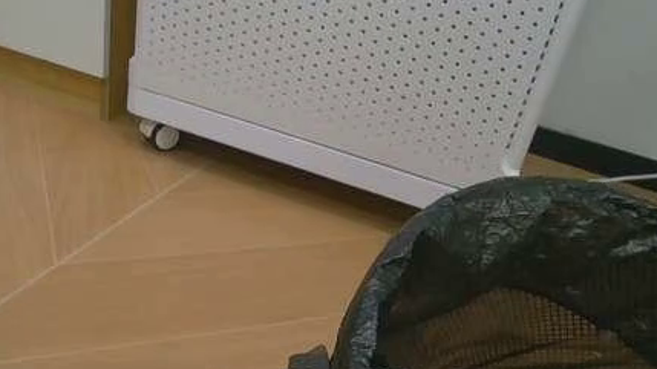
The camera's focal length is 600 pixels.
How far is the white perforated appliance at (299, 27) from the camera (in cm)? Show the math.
Physical size ≈ 56.2 cm
Opposite edges: (138, 27), (572, 27)
Apparent size = 572 - 138 = 434 px
Depth = focal length * physical size / apparent size = 600 * 56.2 / 434 = 77.7 cm
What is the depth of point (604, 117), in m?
1.152
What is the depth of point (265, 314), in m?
0.642
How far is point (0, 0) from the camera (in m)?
0.931
